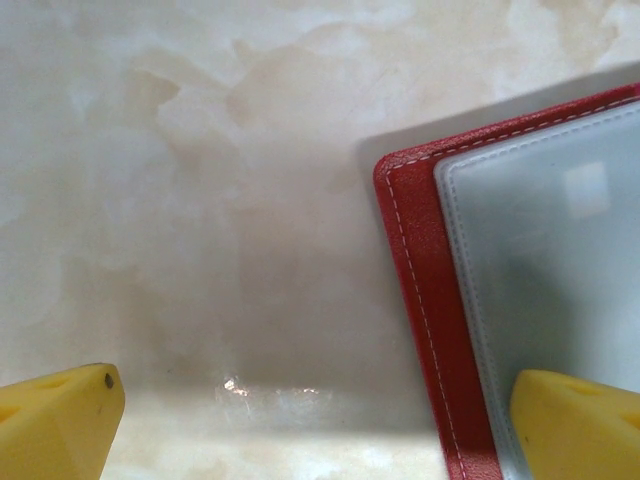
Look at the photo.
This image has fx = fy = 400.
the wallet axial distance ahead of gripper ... 1.4 centimeters
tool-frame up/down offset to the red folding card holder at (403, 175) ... 4.6 centimeters up
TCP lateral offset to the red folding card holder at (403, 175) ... 2.0 centimeters to the right
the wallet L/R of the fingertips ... right
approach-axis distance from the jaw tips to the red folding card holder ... 2.1 centimeters
